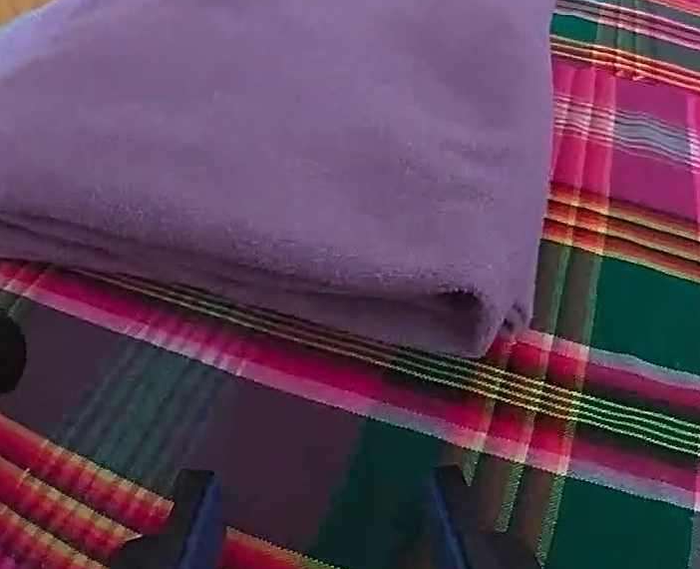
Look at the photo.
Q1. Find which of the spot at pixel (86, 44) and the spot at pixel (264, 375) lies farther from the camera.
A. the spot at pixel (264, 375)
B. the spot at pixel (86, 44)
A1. B

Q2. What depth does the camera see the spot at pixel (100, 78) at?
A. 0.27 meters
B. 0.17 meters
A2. B

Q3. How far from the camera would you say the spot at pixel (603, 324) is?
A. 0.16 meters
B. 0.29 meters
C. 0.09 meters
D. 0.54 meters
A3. A

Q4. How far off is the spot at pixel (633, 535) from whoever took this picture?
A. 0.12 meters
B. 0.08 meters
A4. A

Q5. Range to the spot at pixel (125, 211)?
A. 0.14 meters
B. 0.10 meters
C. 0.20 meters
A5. A

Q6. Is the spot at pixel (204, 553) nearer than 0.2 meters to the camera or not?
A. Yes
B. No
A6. A

